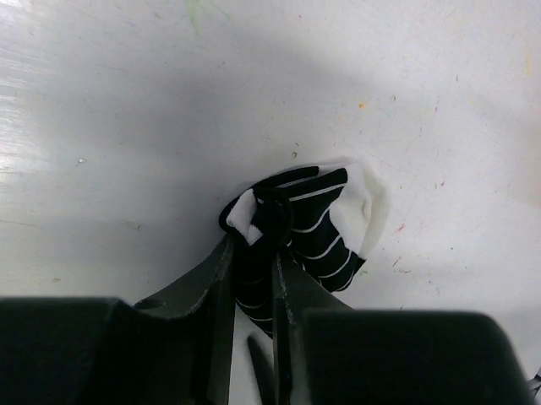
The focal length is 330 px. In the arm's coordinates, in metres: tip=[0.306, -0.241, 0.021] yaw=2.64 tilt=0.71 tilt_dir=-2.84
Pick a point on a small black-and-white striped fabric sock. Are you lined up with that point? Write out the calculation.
Small black-and-white striped fabric sock: pixel (325, 211)
Spot straight below the gripper: (256, 243)
Error right in the picture ≈ 0.034 m
Error up in the picture ≈ 0.012 m
Picture right, in the arm's axes = (cos(yaw), sin(yaw)) = (cos(2.64), sin(2.64)) = (-0.877, 0.481)
Picture up, in the arm's axes = (-sin(yaw), cos(yaw)) = (-0.481, -0.877)
Move = error right * picture right + error up * picture up = 0.034 * (-0.877, 0.481) + 0.012 * (-0.481, -0.877) = (-0.036, 0.006) m
New position = tip + move = (0.306, -0.241) + (-0.036, 0.006) = (0.270, -0.235) m
Length of the move = sqrt((-0.036)^2 + 0.006^2) = 0.036 m
Lined up (within 0.02 m)? 0.036 >= 0.02, so no
